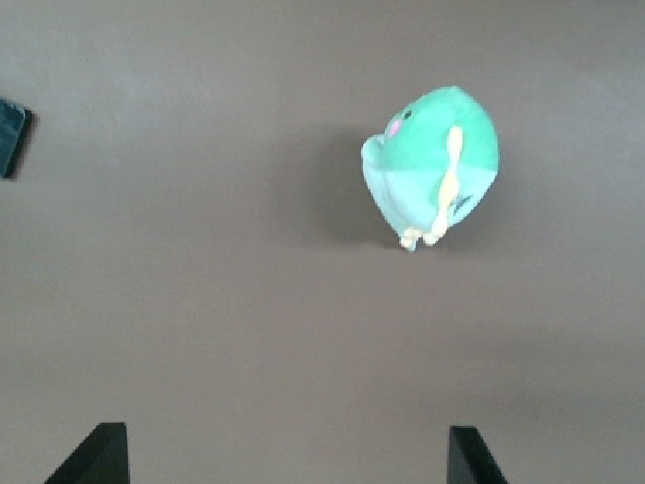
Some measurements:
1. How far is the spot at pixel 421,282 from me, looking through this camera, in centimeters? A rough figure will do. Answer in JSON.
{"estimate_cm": 65}
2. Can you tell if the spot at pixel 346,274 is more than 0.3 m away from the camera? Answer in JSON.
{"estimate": true}
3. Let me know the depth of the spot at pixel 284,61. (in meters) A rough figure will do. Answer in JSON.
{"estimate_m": 0.62}
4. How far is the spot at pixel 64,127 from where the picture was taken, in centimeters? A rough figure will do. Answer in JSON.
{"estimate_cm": 63}
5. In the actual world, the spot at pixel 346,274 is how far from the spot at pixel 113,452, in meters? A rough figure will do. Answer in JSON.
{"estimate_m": 0.51}
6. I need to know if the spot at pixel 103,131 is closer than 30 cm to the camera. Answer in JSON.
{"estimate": false}
